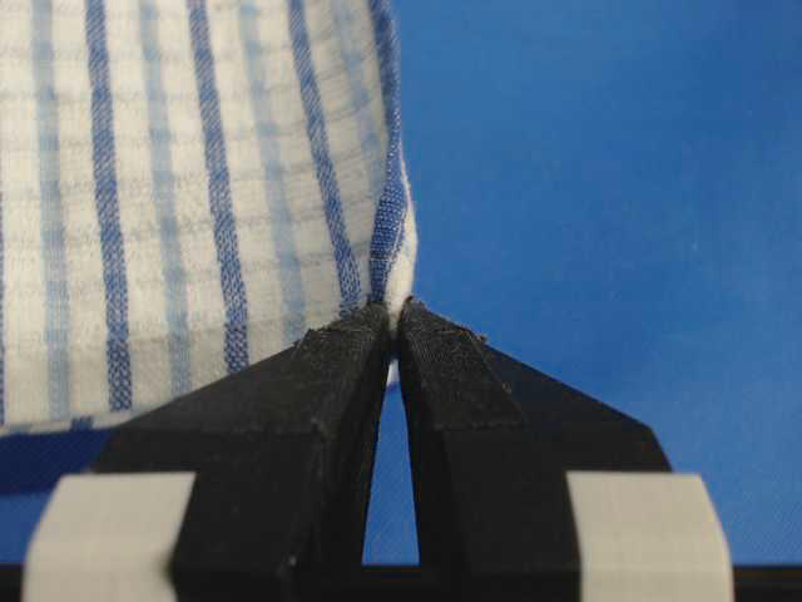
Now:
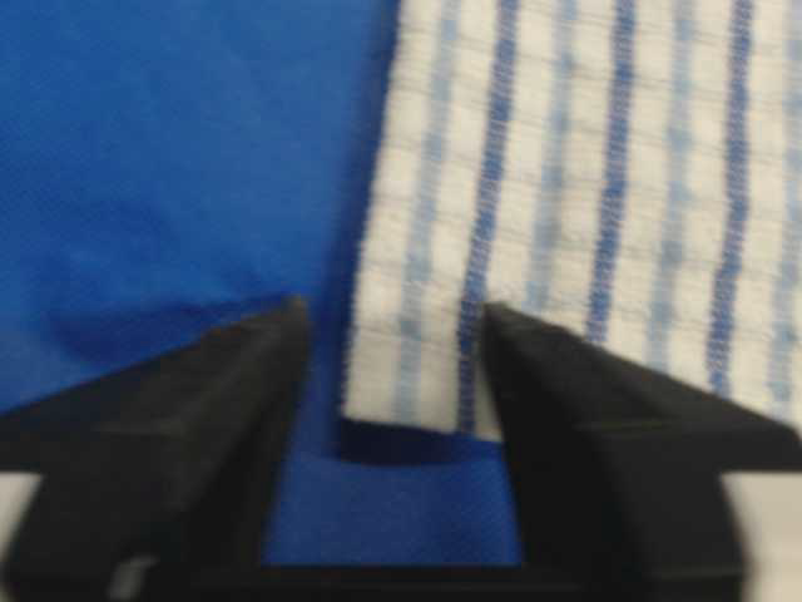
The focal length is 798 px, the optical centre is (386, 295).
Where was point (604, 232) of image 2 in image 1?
[104, 224]
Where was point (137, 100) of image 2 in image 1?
out of view
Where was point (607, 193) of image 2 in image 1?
[101, 192]
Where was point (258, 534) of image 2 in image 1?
on the gripper
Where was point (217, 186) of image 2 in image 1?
out of view
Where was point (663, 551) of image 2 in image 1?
on the gripper
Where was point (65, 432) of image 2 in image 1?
on the gripper
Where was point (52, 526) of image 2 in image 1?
on the gripper
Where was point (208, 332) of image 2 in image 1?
moved
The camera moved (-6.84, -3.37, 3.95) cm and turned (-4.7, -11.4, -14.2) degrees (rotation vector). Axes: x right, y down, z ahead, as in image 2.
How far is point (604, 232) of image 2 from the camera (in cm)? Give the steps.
Same point in image 1: (104, 224)
Lens distortion: small
With the camera's turn undone = (104, 224) rotated by (4.7, 11.4, 14.2) degrees = (302, 117)
Parallax in x = 302 - 604 = -302 px
Pixels from centre = 302 - 386 = -84 px
Depth = (focal length * move right - pixels from centre * move ahead) / parallax = (798 * (-6.84) - (-84) * 3.95) / (-302) = (-5458.32 - (-331.8)) / (-302) = -5126.52 / (-302) = 17.0 cm
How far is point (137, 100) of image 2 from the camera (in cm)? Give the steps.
Same point in image 1: out of view, so can't triangulate
Depth: about 15.7 cm
